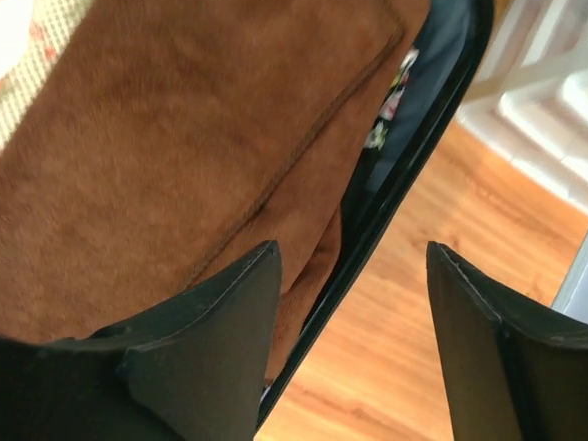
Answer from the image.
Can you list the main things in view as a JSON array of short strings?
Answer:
["brown folded cloth", "black-rimmed container or frame", "two dark gripper fingers", "wood-look surface", "white ridged object", "patterned fabric"]
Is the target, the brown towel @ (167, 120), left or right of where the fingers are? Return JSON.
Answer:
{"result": "left"}
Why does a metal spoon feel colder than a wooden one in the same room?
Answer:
Metal conducts heat away from your hand faster than wood does, so it feels colder even at the same temperature.
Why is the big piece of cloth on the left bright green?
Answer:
The big piece of cloth on the left is actually brown, not bright green.
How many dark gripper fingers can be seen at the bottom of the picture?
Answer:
Two dark gripper fingers can be seen.
